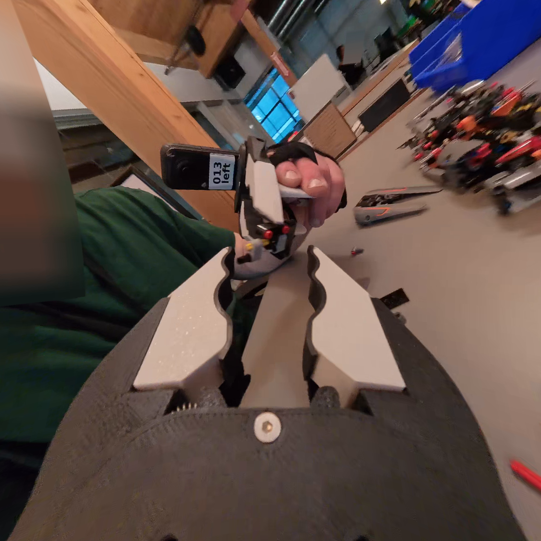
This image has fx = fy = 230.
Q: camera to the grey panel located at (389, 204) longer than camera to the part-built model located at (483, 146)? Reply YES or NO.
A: YES
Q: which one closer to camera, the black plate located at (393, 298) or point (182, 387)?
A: point (182, 387)
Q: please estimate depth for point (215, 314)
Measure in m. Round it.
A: approximately 0.08 m
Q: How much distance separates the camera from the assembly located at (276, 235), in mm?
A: approximately 151 mm
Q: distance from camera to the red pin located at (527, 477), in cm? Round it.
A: approximately 9 cm
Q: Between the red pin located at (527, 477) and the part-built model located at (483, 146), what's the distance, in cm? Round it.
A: approximately 24 cm
